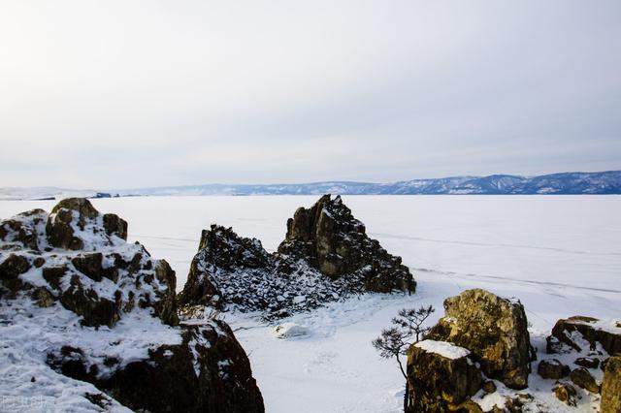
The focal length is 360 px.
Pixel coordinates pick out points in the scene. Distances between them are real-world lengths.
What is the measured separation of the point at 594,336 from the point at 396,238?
50246 millimetres

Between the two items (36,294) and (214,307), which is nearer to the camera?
(36,294)

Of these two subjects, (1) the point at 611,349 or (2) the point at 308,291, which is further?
(2) the point at 308,291

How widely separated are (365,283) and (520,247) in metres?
32.8

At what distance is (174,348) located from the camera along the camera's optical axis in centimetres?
912

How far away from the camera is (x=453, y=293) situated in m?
32.8

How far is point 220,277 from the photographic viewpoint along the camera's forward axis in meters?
31.4

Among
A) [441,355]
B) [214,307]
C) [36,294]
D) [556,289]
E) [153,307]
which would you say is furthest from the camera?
[556,289]

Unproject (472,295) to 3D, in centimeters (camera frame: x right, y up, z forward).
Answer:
(660, -363, 1488)

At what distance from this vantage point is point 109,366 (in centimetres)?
816

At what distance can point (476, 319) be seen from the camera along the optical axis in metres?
14.1

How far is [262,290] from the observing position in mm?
31453

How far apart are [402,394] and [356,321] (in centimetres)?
1017

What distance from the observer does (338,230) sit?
36.0 m

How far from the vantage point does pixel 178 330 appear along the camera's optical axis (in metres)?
10.0

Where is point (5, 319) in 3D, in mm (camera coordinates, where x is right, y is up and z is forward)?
(-6892, -2553, 8227)

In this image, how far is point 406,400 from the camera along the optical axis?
604 inches

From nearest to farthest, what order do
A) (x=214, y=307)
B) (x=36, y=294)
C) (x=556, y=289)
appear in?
1. (x=36, y=294)
2. (x=214, y=307)
3. (x=556, y=289)

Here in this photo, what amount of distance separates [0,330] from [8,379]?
5.97 ft

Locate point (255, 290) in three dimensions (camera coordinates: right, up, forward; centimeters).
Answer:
(-471, -720, 3127)

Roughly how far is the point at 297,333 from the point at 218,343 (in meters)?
15.3

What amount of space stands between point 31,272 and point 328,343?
60.1 ft

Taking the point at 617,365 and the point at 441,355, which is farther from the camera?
the point at 441,355
